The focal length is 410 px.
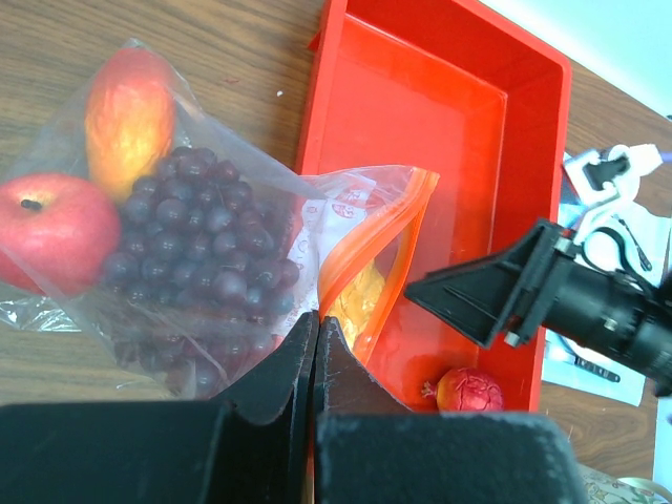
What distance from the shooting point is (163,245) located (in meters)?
0.274

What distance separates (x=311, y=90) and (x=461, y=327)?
219 millimetres

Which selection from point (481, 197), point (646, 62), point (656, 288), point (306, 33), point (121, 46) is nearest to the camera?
point (656, 288)

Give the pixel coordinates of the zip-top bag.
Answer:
(263, 173)

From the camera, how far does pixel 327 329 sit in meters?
0.125

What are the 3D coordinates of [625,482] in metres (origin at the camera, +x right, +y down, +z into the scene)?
(0.376, 0.302, 0.538)

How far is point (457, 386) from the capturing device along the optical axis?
0.412 meters

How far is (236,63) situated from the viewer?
14.18 inches

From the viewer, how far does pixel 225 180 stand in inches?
11.84

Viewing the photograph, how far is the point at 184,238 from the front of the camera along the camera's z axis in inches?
11.04

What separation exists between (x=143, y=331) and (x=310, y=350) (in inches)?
8.31

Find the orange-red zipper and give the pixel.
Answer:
(386, 239)

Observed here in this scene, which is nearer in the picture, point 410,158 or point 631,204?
point 410,158

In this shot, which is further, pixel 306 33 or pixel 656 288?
pixel 306 33

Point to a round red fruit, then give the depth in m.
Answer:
(51,231), 0.233 m

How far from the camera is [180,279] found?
274 millimetres

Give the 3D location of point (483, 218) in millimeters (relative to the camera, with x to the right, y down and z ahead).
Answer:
(168, -44, 488)

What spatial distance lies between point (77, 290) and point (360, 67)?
32.6 cm

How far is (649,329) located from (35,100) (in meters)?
0.445

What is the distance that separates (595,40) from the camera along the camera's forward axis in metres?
0.561
